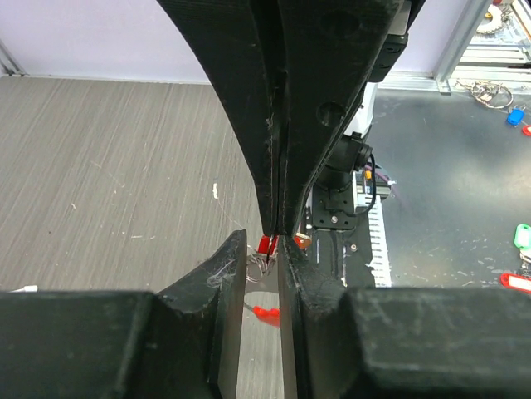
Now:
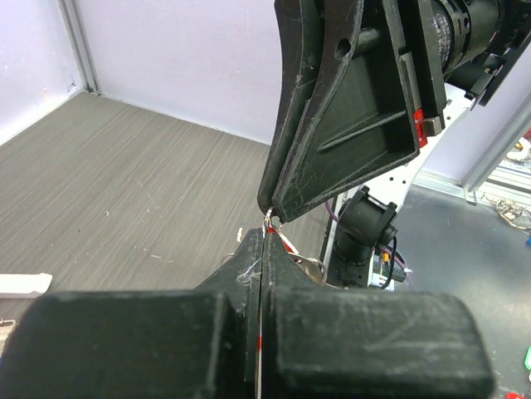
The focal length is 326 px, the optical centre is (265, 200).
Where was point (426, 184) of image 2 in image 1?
[396, 85]
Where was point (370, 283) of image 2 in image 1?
[356, 205]
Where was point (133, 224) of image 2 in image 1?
[104, 209]
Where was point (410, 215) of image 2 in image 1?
[385, 124]
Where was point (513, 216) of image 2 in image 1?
[489, 97]
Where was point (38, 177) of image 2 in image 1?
out of view
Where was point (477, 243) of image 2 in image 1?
[457, 135]
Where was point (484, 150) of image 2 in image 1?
[452, 32]
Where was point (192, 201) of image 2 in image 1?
[158, 169]
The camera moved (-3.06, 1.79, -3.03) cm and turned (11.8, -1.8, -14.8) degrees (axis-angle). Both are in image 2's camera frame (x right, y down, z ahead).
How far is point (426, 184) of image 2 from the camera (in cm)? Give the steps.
In image 1: (396, 85)
Lens distortion: small
With the camera's turn undone = (396, 85) rotated by (-11.8, 1.8, 14.8) degrees = (419, 191)
Disparity in x = 419 - 426 = -7 px, too small to triangulate
Depth by eye ≈ 75.3 cm
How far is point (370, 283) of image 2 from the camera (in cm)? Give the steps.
In image 1: (356, 205)
Lens distortion: small
With the camera's turn undone = (356, 205) rotated by (-11.8, 1.8, 14.8) degrees = (357, 299)
Disparity in y = 299 - 283 = 16 px
Pixels from centre = 299 - 200 = 99 px
Depth = (focal length · move down - pixels from centre · move ahead) / disparity = (326 · 1.79 - 99 · (-3.03)) / 16 = (583.54 - (-299.97)) / 16 = 883.51 / 16 = 55.2 cm
